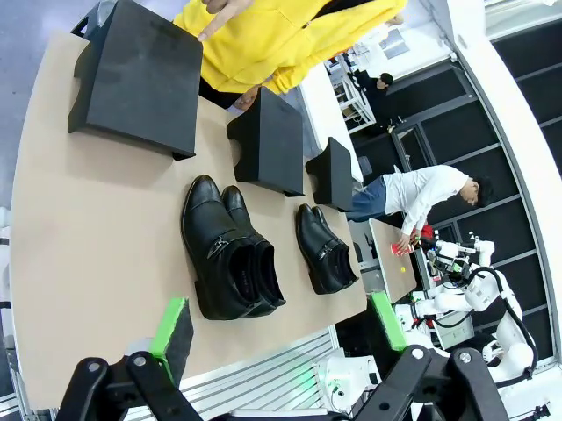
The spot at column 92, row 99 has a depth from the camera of thirty-seven centimetres.
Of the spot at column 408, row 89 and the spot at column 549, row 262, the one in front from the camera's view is the spot at column 549, row 262.
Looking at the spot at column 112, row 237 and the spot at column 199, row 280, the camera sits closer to the spot at column 112, row 237.
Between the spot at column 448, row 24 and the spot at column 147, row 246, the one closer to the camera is the spot at column 147, row 246.
